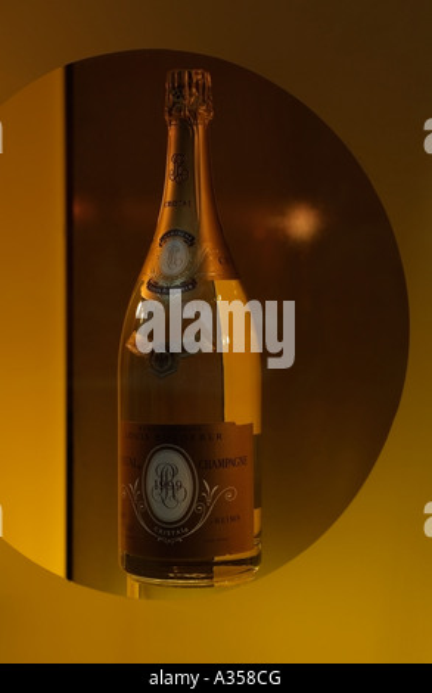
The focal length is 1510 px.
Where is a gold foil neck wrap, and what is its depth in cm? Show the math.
Position in the image: (187, 95)
Endpoints: (182, 70), (193, 118)
Size in the image = sqrt((193 - 182)^2 + (118 - 70)^2) = 49 px
Physical size ≈ 3.7 cm
Depth = focal length * physical size / size in the image = 1510 * 3.7 / 49 = 114.0 cm
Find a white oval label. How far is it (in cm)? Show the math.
Position in the image: (170, 485)
Endpoints: (167, 446), (171, 525)
Size in the image = sqrt((171 - 167)^2 + (525 - 446)^2) = 79 px
Physical size ≈ 5.6 cm
Depth = focal length * physical size / size in the image = 1510 * 5.6 / 79 = 107.0 cm
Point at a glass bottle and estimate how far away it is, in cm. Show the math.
Position in the image: (189, 379)
Endpoints: (185, 70), (189, 583)
Size in the image = sqrt((189 - 185)^2 + (583 - 70)^2) = 513 px
Physical size ≈ 39.5 cm
Depth = focal length * physical size / size in the image = 1510 * 39.5 / 513 = 116.3 cm
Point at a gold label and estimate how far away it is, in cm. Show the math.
Position in the image: (186, 490)
Endpoints: (121, 535), (252, 444)
Size in the image = sqrt((252 - 121)^2 + (535 - 444)^2) = 160 px
Physical size ≈ 11.3 cm
Depth = focal length * physical size / size in the image = 1510 * 11.3 / 160 = 106.6 cm
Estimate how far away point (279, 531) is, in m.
1.089
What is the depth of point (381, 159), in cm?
99.4
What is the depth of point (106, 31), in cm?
100.0
